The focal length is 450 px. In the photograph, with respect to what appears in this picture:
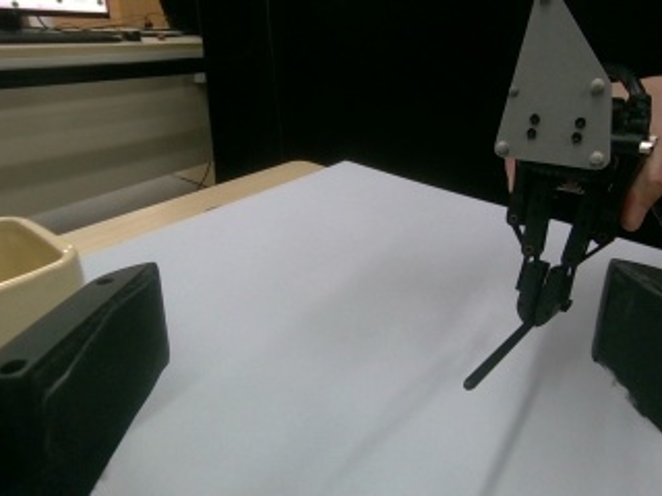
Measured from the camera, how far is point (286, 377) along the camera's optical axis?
31.4cm

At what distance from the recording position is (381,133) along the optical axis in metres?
1.308

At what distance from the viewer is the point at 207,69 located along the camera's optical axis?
53.37 inches

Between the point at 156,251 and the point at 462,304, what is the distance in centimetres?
30.4

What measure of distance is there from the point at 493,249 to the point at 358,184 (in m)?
0.226

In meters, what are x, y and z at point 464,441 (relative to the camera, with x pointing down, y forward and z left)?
(0.120, 0.276, -0.083)

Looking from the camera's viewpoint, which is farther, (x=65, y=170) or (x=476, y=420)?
(x=65, y=170)

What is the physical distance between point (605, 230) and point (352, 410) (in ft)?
0.620

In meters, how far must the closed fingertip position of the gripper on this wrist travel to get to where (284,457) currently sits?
0.188

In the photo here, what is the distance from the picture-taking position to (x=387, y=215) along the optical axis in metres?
0.567

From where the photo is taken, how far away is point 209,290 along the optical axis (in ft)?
1.315

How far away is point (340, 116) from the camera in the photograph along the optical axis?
1403 millimetres

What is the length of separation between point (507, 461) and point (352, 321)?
0.156 metres

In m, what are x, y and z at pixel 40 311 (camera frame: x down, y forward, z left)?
(0.031, 0.219, 0.141)

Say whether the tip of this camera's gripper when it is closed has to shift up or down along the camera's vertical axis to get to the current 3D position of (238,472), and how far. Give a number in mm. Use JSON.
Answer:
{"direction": "down", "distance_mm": 117}

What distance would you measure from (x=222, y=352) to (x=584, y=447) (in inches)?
9.82

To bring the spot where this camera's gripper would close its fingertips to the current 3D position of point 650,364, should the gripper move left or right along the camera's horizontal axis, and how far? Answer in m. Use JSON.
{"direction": "right", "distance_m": 0.043}

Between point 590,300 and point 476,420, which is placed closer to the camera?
point 476,420

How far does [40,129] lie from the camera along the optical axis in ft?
4.506

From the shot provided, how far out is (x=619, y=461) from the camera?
0.878ft

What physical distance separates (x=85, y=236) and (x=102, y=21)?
1.752 m

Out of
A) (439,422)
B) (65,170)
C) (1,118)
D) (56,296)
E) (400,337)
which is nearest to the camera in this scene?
(56,296)

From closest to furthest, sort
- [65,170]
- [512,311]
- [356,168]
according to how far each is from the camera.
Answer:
[512,311], [356,168], [65,170]

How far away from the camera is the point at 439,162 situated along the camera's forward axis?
1.201 metres

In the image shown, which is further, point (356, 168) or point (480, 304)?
point (356, 168)

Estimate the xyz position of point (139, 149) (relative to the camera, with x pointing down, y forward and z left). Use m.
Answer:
(-0.367, 1.677, 0.713)

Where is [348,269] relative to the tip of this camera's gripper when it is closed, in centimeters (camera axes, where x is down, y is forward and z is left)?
(1.4, 33.5, -0.7)
